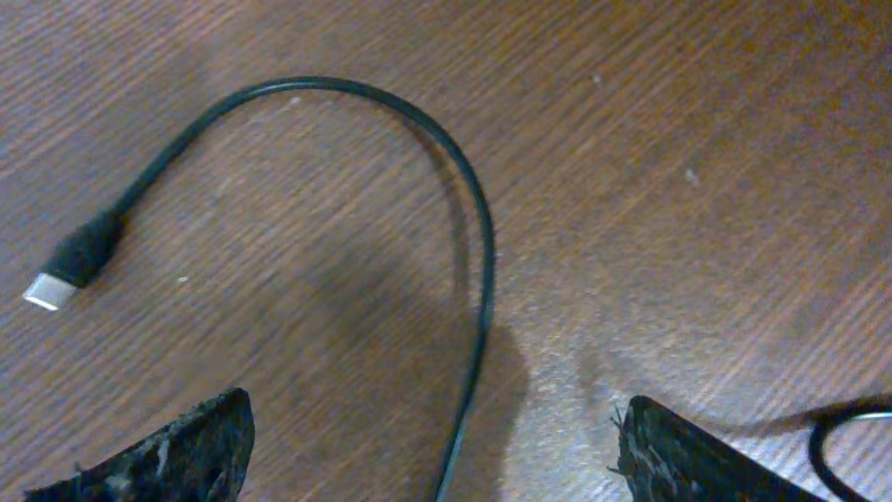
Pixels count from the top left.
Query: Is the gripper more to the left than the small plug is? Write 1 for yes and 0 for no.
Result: 0
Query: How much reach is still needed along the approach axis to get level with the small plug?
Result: 0.046 metres
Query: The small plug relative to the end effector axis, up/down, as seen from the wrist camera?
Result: up 0.015 metres
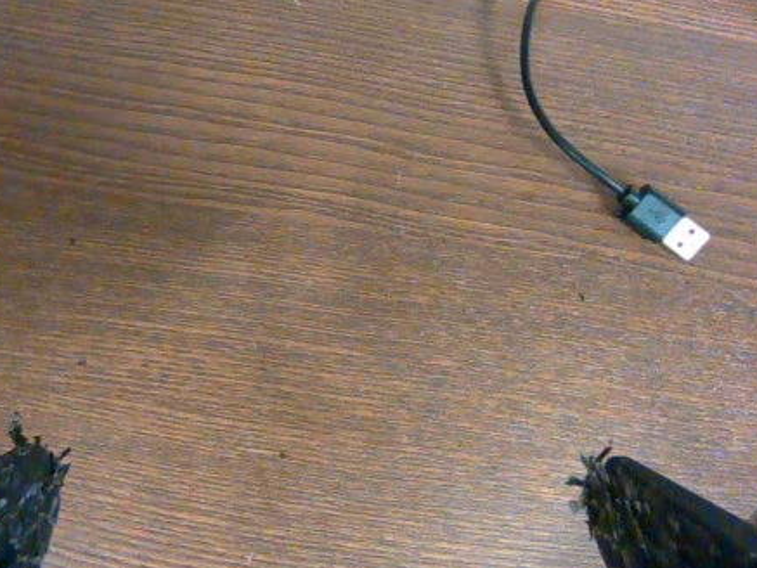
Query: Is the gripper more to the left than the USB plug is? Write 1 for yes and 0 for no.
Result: 1
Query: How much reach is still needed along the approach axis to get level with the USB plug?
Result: 0.126 metres
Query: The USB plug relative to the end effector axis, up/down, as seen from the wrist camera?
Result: up 0.005 metres
